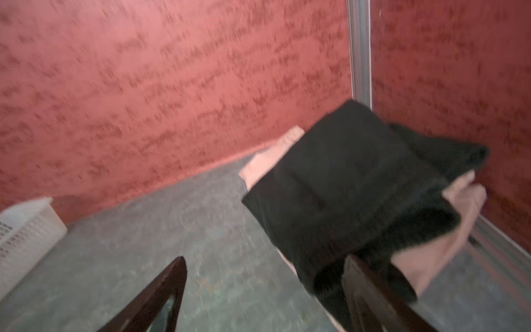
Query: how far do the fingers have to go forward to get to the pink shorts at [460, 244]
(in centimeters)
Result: 9.4cm
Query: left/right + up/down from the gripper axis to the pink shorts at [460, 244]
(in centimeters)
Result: 24.1cm right, then 9.7cm down
